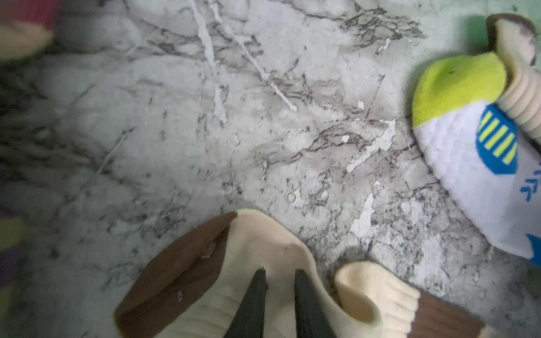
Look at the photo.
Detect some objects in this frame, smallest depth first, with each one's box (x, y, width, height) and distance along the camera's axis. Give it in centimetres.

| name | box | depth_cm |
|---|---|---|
| brown and beige sock | [335, 262, 171, 76] | 11.4 |
| white and yellow sock | [413, 53, 128, 211] | 11.8 |

